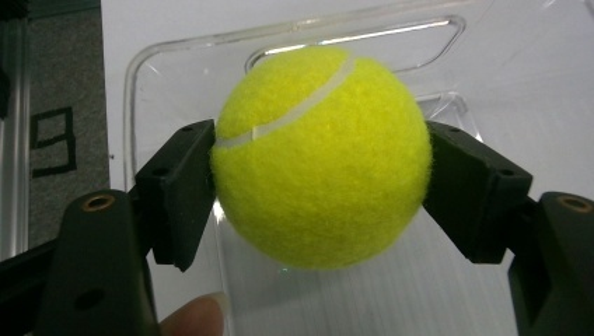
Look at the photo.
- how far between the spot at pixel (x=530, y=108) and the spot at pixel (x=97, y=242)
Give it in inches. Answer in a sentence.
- Going straight from the spot at pixel (x=530, y=108) to the spot at pixel (x=97, y=242) covers 8 in.
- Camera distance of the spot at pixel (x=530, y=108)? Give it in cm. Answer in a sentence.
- The estimated depth of the spot at pixel (x=530, y=108) from the camera is 17 cm.
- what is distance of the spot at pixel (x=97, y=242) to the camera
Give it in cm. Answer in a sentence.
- From the lens, the spot at pixel (x=97, y=242) is about 6 cm away.
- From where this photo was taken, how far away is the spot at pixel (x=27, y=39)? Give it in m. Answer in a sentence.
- The z-distance from the camera to the spot at pixel (x=27, y=39) is 1.00 m.
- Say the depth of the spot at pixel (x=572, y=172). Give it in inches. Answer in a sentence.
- The distance between the lens and the spot at pixel (x=572, y=172) is 6 in.
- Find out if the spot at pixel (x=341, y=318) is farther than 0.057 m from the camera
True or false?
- true
